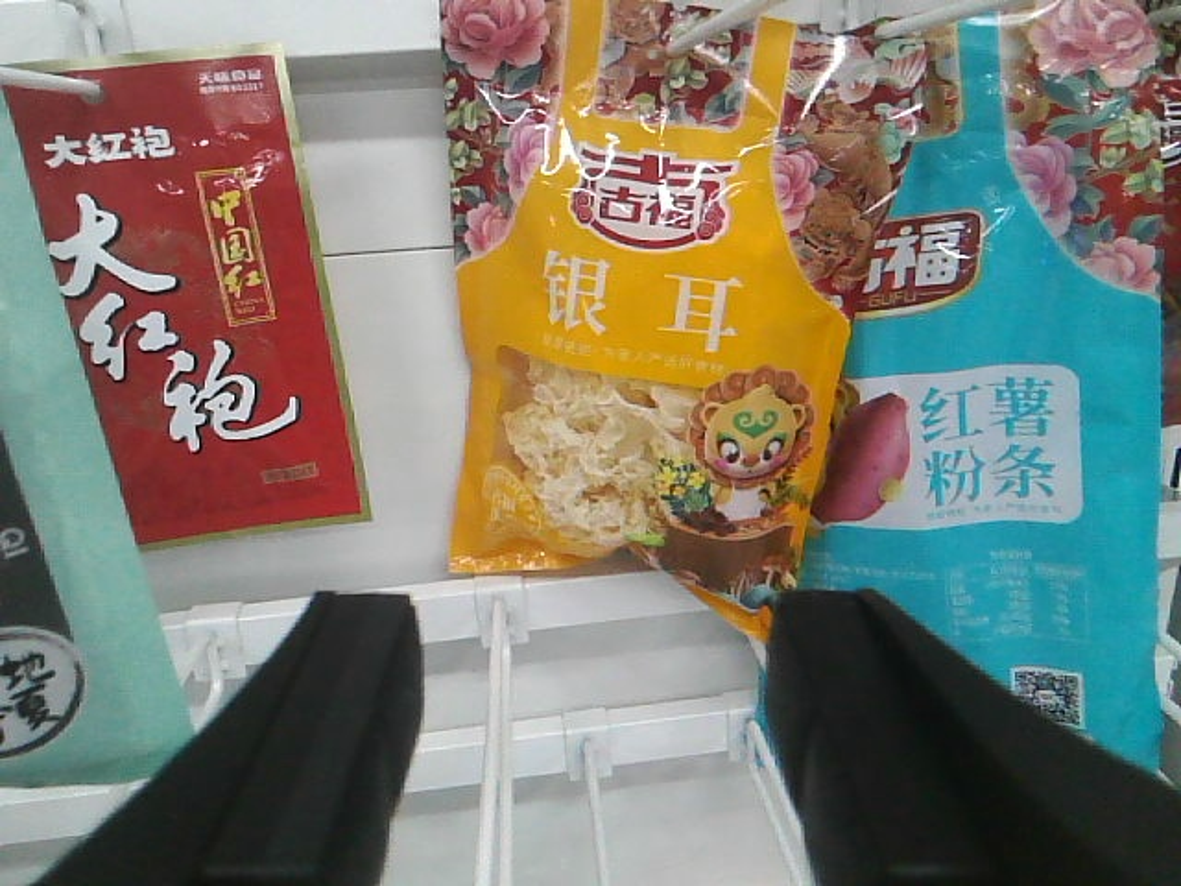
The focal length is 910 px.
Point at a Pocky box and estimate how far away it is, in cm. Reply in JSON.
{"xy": [667, 213], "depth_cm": 37.9}
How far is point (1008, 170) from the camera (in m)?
0.365
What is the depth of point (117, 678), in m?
0.217
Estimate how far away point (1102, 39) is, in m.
0.343
